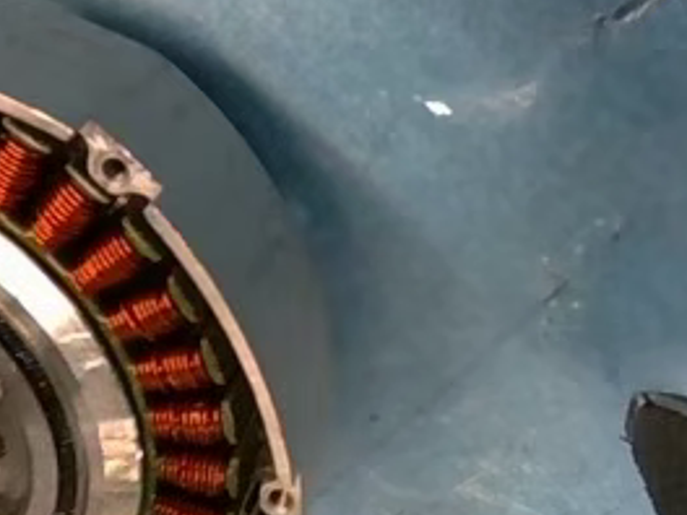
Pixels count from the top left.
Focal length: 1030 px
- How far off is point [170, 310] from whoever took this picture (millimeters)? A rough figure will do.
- 96 mm.
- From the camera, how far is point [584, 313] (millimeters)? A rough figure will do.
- 119 mm.
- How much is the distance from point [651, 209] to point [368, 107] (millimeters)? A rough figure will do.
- 32 mm.
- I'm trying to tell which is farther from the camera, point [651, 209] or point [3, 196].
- Point [651, 209].
